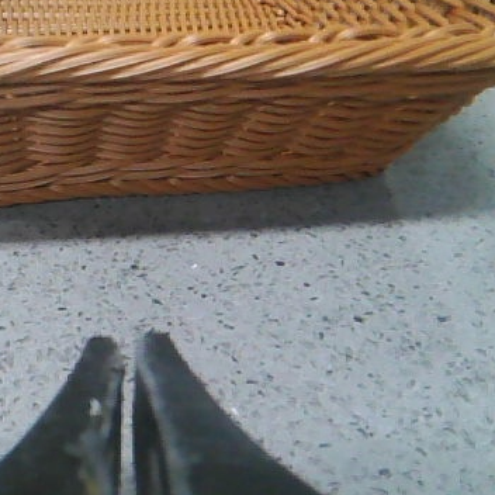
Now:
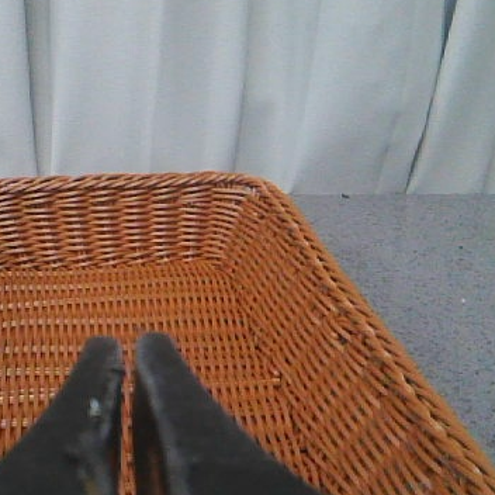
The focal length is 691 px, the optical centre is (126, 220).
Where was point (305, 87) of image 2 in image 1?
out of view
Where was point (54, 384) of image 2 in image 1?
[44, 25]
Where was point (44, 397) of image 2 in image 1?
[34, 32]
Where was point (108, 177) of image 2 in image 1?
out of view
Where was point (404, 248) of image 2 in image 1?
out of view
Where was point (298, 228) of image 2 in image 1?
out of view
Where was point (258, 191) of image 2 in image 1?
out of view
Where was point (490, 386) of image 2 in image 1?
out of view
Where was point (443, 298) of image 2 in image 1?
out of view
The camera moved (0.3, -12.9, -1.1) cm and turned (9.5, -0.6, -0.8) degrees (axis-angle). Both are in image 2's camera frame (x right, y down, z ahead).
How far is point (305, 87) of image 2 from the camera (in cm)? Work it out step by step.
Same point in image 1: out of view, so can't triangulate
Depth by eye ≈ 61.6 cm
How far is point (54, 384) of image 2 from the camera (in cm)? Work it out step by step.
Same point in image 1: (44, 25)
Lens distortion: small
Corrected for the turn = (44, 25) rotated by (-9.5, 0.6, 0.8) degrees = (56, 143)
Shift in y = 143 - 384 = -241 px
Pixels from centre = 143 - 220 = -77 px
Depth = (focal length * move down - pixels from centre * move ahead) / shift = (691 * (-12.9) - (-77) * (-1.1)) / (-241) = (-8913.9 - 84.7) / (-241) = -8998.6 / (-241) = 37.3 cm
